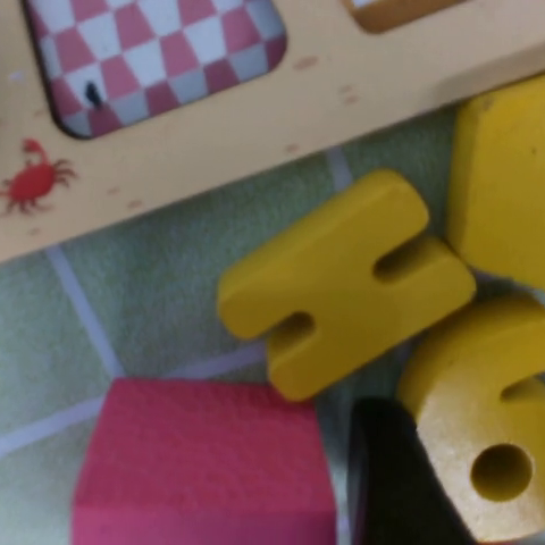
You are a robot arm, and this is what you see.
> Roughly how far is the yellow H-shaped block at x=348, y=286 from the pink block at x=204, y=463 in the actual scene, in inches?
1.3
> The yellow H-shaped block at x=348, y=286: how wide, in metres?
0.030
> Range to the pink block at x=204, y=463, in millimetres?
97
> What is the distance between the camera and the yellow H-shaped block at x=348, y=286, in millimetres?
102
